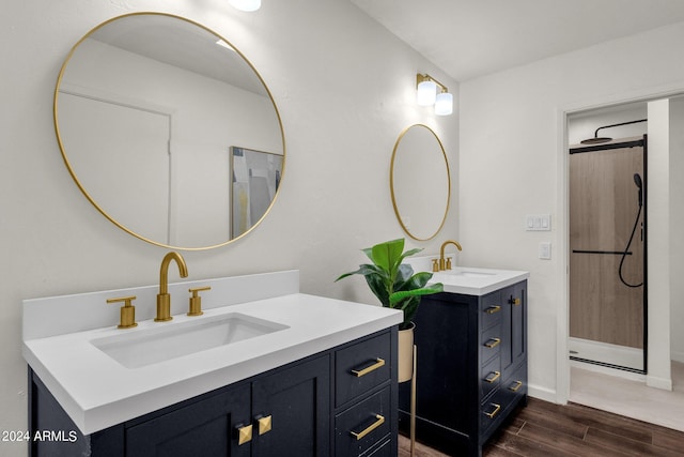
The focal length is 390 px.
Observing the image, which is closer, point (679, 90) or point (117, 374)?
point (117, 374)

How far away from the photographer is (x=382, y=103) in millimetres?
2293

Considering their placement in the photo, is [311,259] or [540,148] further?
[540,148]

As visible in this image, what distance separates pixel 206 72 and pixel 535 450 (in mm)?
2377

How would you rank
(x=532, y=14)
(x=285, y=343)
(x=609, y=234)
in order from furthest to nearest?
1. (x=609, y=234)
2. (x=532, y=14)
3. (x=285, y=343)

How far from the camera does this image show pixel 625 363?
3188 mm

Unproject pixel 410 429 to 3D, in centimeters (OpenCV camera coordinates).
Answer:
(35, 103, 198)

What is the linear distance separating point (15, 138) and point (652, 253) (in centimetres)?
362

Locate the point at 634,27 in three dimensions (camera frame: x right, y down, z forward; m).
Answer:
(1.75, -1.20, 2.31)

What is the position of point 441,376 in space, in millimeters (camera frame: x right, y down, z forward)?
(523, 772, 2025)

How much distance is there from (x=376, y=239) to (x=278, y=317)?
1.09m

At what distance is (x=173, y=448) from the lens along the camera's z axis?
29.1 inches

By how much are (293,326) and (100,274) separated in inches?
23.9

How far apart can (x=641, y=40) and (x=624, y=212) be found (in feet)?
4.75

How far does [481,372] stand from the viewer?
1.94 m

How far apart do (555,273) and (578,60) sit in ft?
4.72

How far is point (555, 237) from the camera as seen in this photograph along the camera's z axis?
264 cm

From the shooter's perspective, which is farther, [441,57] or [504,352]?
[441,57]

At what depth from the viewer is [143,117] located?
1.25 m

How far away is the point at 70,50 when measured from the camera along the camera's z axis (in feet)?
3.67

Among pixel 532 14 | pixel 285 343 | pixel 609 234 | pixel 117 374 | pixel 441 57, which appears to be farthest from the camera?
pixel 609 234

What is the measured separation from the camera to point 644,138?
2982 millimetres

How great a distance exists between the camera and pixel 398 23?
89.2 inches
